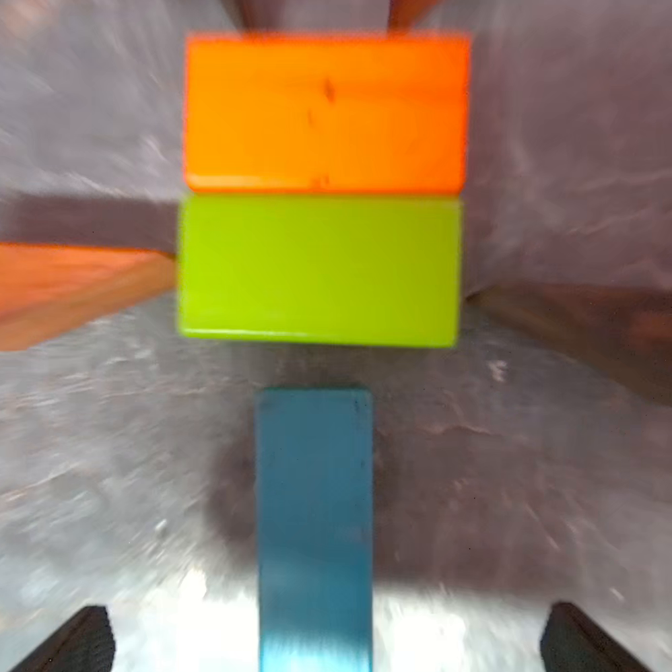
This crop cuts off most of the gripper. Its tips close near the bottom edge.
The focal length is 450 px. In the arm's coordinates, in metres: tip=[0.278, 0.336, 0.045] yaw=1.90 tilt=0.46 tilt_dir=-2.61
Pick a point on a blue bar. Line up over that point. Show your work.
Blue bar: pixel (316, 543)
Spot straight below the gripper: (331, 591)
Offset right in the picture ≈ -0.003 m
Offset up in the picture ≈ 0.012 m
Picture right, in the arm's axes = (cos(yaw), sin(yaw)) = (cos(1.90), sin(1.90)) = (-0.323, 0.946)
Picture up, in the arm's axes = (-sin(yaw), cos(yaw)) = (-0.946, -0.323)
Move = offset right × picture right + offset up × picture up = -0.003 × (-0.323, 0.946) + 0.012 × (-0.946, -0.323) = (-0.010, -0.007) m
Goal = tip + move = (0.278, 0.336) + (-0.010, -0.007) = (0.268, 0.329) m
Length of the move = √((-0.010)² + (-0.007)²) = 0.012 m
Lined up before the move (within 0.02 m)? 0.012 < 0.02, so yes
